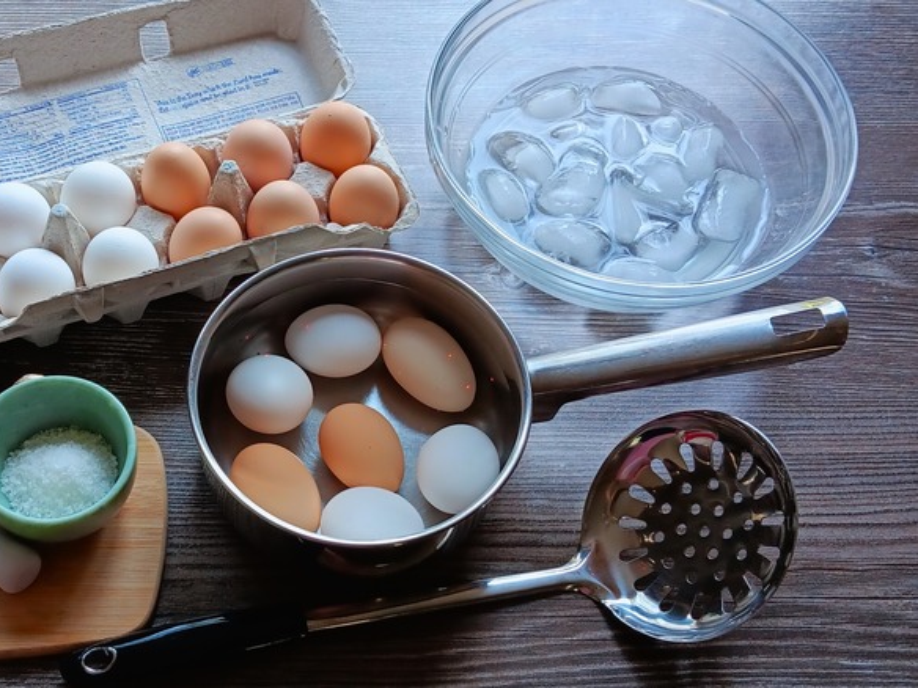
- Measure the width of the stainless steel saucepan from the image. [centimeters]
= 13.8
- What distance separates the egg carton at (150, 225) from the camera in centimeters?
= 86.1
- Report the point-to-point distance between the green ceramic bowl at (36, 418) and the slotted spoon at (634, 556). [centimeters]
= 30.2
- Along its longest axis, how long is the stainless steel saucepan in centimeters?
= 32.7
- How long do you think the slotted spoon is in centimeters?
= 35.9
